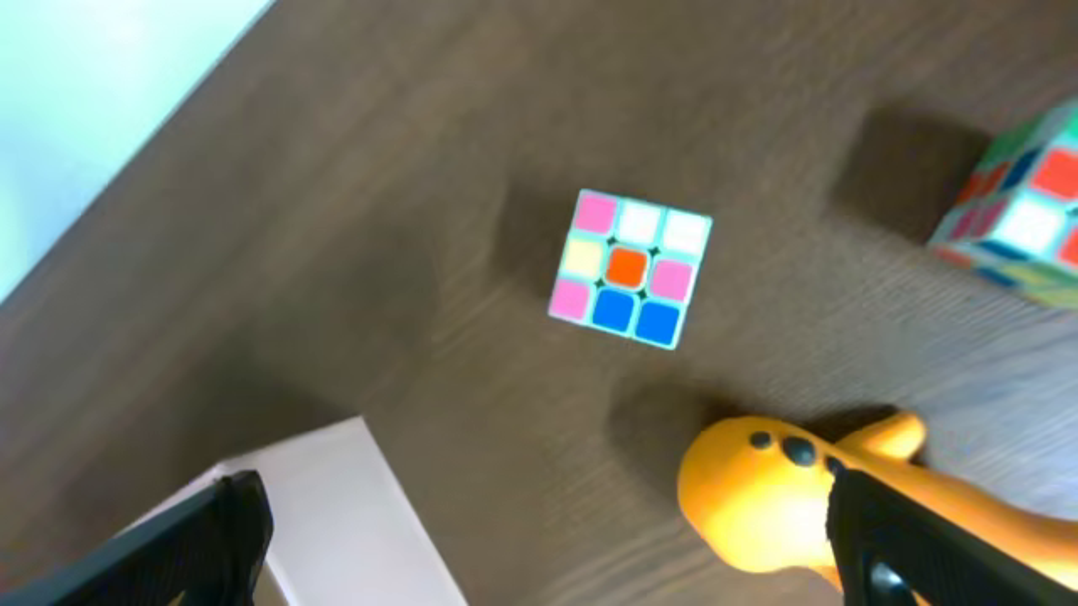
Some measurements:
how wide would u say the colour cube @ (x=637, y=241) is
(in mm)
55

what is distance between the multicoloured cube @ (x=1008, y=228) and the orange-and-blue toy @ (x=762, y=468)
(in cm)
12.1

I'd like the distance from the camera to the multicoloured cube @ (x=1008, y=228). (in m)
0.190

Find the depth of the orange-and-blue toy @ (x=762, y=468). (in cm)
20.7

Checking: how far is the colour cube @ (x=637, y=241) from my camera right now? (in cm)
22.5

